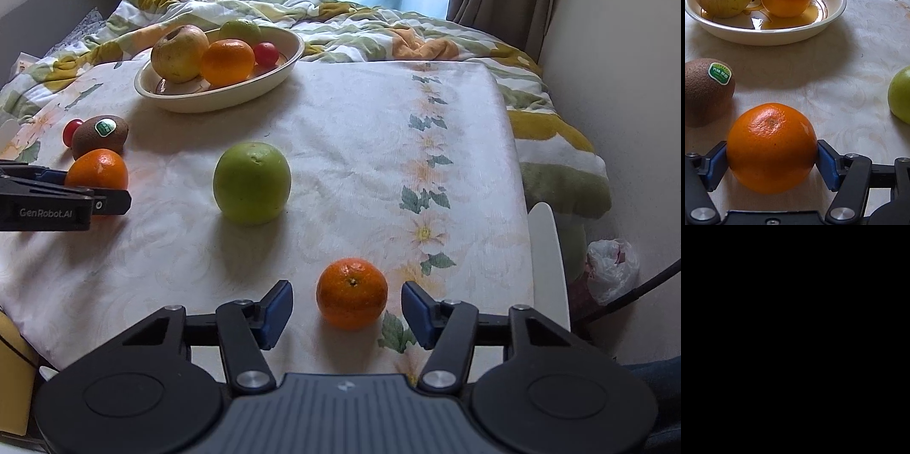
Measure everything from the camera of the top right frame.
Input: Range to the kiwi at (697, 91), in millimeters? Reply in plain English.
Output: The range from the camera to the kiwi at (697, 91) is 156 mm.
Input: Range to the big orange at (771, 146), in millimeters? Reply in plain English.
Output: The range from the camera to the big orange at (771, 146) is 115 mm.
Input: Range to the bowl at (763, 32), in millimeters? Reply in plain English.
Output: The range from the camera to the bowl at (763, 32) is 201 mm.
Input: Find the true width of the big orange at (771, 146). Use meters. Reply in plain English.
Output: A gripper closing on the big orange at (771, 146) needs an opening of about 0.051 m.
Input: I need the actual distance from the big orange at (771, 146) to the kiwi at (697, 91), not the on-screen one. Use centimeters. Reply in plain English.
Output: Going straight from the big orange at (771, 146) to the kiwi at (697, 91) covers 7.1 cm.
